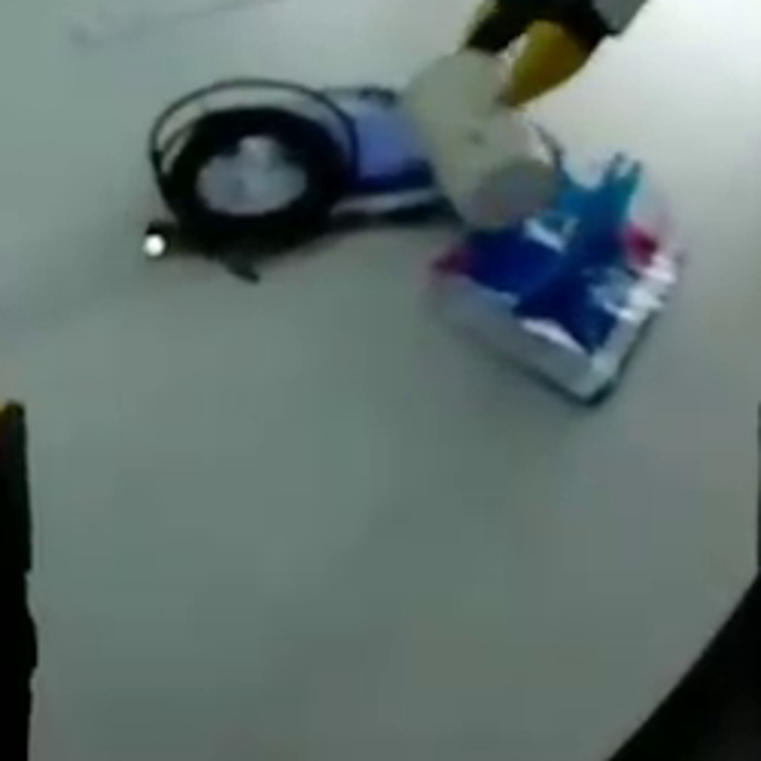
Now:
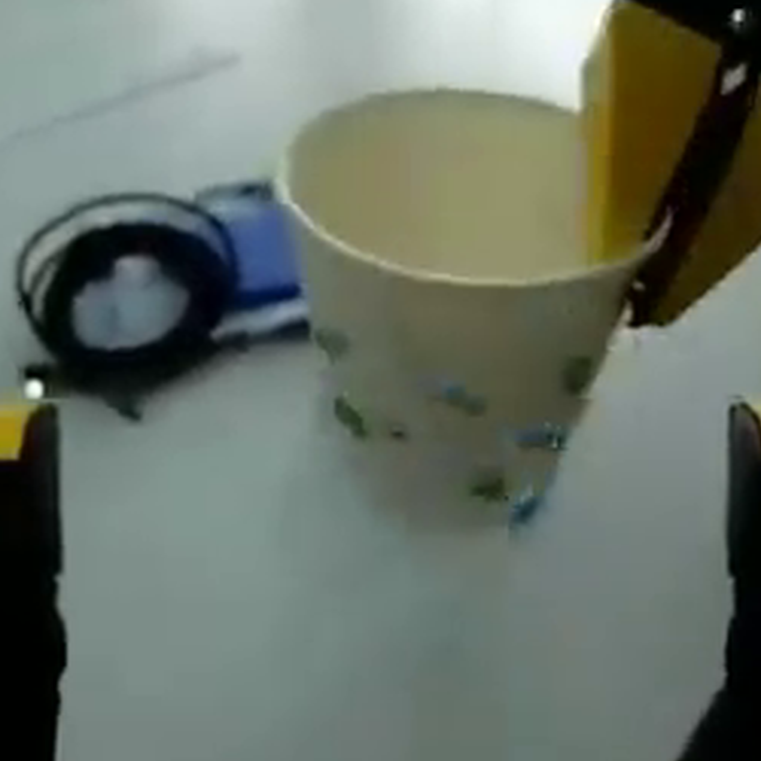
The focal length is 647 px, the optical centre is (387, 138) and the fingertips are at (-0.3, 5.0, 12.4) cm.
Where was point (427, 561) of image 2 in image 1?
[503, 447]
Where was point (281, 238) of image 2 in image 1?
[398, 136]
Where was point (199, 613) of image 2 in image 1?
[300, 461]
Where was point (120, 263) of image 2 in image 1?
[245, 142]
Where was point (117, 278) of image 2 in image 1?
[242, 155]
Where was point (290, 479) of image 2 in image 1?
[394, 348]
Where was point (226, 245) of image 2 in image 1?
[349, 134]
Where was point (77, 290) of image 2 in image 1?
[204, 162]
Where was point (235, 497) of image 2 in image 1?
[343, 359]
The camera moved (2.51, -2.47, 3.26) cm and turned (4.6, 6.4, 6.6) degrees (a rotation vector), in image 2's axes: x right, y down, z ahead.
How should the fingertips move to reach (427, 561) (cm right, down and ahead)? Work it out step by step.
Same point in image 1: (503, 447)
Lens distortion: too large to triangulate
Depth: about 21.3 cm
Right of the camera: about 1.6 cm
Down from the camera: about 16.5 cm
Offset = (right, down, depth) - fingertips = (1.6, 16.5, 21.3) - (-0.3, 5.0, 12.4) = (1.9, 11.5, 8.9) cm
If I closed now, would that point be between the fingertips? no
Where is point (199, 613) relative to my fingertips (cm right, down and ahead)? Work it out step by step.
Same point in image 1: (300, 461)
Lens distortion: too large to triangulate
Depth: about 18.4 cm
Right of the camera: about -6.9 cm
Down from the camera: about 17.6 cm
Offset = (right, down, depth) - fingertips = (-6.9, 17.6, 18.4) - (-0.3, 5.0, 12.4) = (-6.6, 12.6, 6.0) cm
If I closed now, would that point be between the fingertips? no
